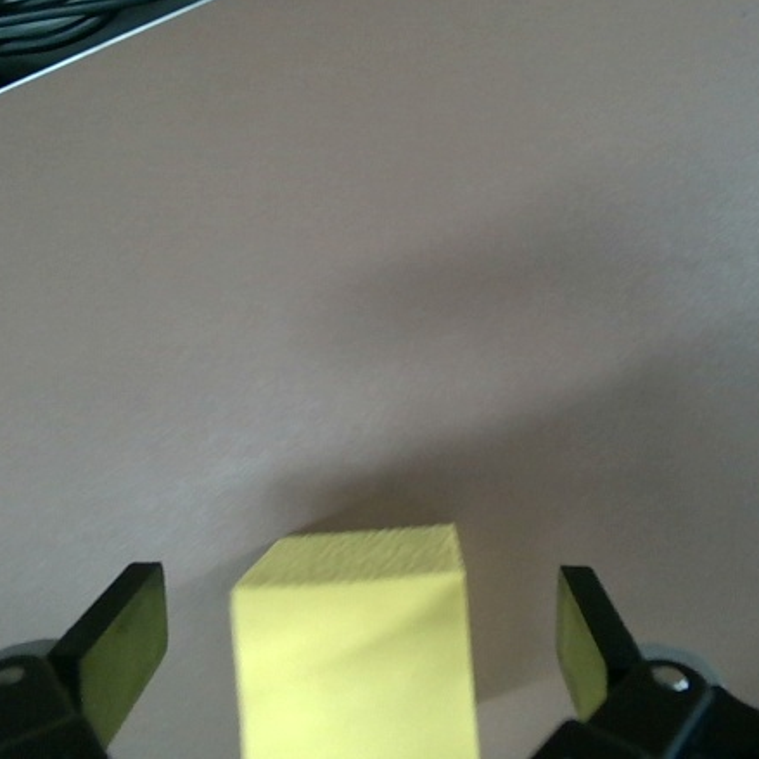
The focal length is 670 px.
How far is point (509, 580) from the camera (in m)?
0.228
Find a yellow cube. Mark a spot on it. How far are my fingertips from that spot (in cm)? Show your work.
Where the fingertips would meet: at (361, 604), depth ≈ 16.4 cm
Yellow cube: at (351, 637), depth ≈ 17.1 cm
Ahead = object depth - fingertip depth = 17.1 - 16.4 = 0.7 cm
Right of the fingertips ≈ -0.3 cm
Down from the fingertips ≈ 1.1 cm
Straight-line distance = √(ahead² + right² + down²) = √(0.7² + (-0.3)² + 1.1²) = 1.3 cm
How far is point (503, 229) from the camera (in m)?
0.234
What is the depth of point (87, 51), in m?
0.241
